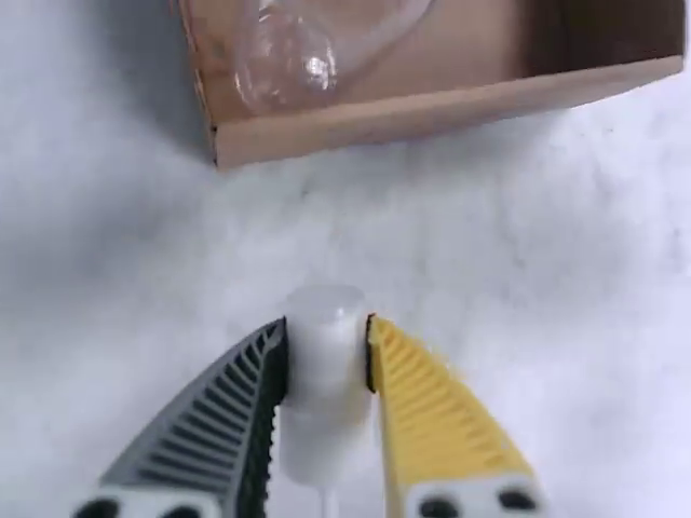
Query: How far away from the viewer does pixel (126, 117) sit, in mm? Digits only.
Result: 167
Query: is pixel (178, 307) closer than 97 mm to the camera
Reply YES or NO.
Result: NO
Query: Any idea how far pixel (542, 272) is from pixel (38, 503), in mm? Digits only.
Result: 208
